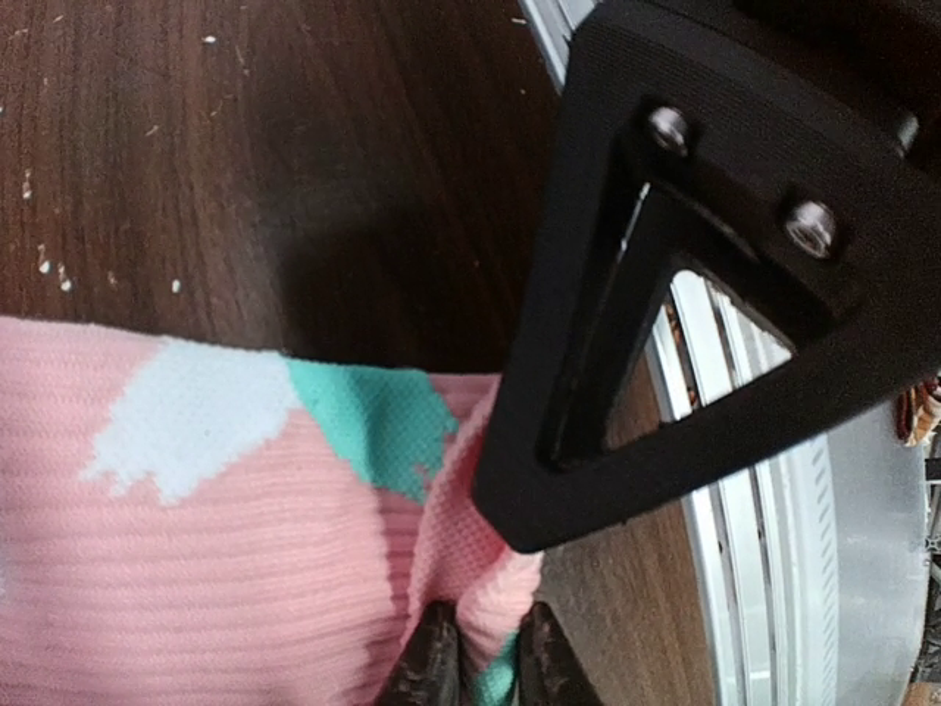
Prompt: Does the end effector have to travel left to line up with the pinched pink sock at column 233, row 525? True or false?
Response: true

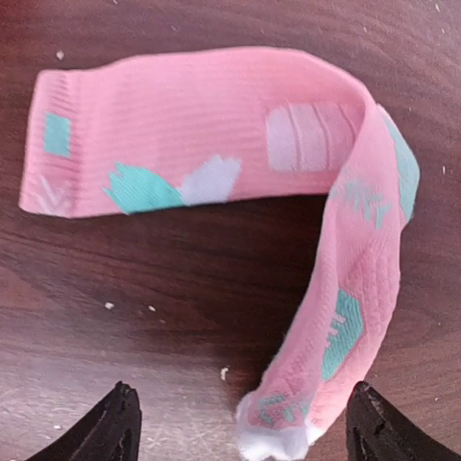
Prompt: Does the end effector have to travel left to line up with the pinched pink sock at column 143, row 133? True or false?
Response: true

